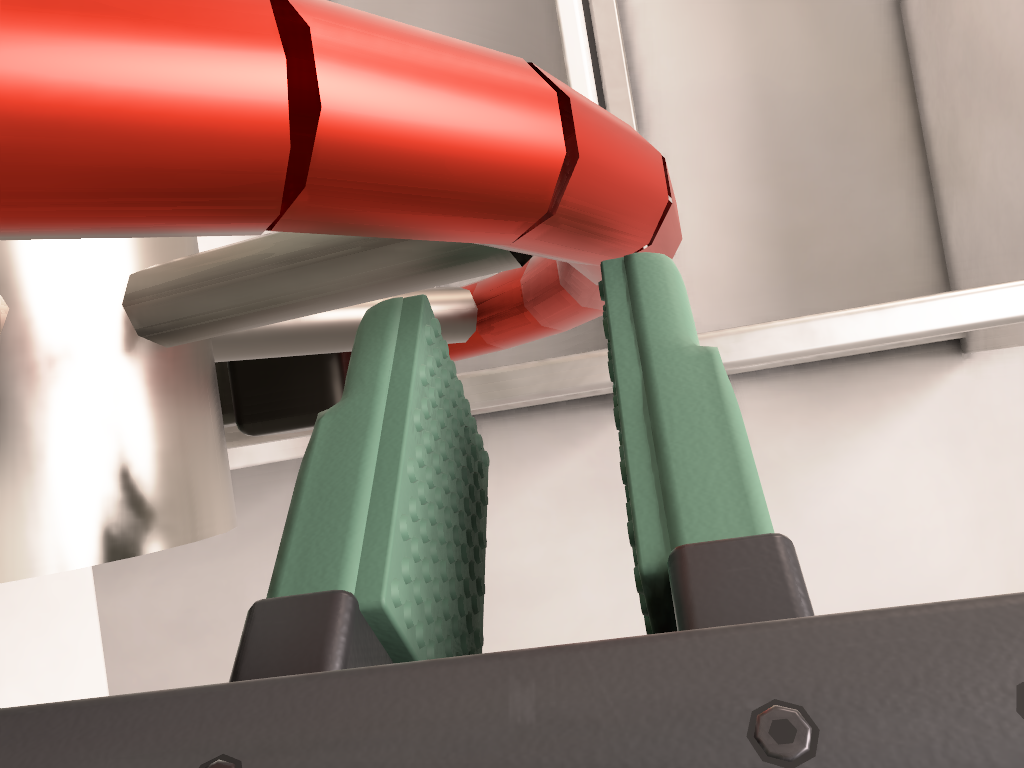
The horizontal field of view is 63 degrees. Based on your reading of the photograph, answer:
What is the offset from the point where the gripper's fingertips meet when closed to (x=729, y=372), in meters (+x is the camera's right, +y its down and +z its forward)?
(0.299, -0.014, 1.030)

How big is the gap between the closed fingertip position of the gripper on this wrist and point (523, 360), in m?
1.106

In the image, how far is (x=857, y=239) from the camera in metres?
1.160

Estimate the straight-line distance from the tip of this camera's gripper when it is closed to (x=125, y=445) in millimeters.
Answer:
75

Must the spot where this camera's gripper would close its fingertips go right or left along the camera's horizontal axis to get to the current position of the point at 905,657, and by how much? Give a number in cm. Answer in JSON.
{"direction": "right", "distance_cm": 2.4}

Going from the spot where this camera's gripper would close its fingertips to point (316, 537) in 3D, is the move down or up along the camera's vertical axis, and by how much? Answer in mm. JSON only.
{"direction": "down", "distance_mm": 19}

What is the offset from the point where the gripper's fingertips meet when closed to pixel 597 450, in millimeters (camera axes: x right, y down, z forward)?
(121, 99, 1085)

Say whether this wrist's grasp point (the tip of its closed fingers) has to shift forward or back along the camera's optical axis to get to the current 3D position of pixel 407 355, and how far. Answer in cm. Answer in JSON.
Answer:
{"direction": "back", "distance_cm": 2.1}

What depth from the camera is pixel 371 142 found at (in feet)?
0.242

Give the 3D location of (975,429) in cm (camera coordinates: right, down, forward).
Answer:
(63.0, 6.2, 113.1)

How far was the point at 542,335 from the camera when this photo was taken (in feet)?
0.735

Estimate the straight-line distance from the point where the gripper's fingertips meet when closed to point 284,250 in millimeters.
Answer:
47

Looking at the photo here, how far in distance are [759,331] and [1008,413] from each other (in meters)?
0.609

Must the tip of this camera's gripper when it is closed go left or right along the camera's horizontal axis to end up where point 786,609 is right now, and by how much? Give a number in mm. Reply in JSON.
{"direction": "right", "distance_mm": 19}

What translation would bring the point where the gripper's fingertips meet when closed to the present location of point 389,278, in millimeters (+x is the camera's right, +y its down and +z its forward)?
(-24, -15, 3)

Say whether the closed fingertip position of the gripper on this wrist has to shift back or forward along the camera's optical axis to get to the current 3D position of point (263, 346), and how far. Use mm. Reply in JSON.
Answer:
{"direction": "forward", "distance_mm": 62}

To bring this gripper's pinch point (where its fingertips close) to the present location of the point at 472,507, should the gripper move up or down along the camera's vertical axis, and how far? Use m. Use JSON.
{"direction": "down", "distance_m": 0.021}

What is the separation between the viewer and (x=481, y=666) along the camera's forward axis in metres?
0.067

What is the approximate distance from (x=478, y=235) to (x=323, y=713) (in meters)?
0.051

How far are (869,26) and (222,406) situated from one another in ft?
3.926
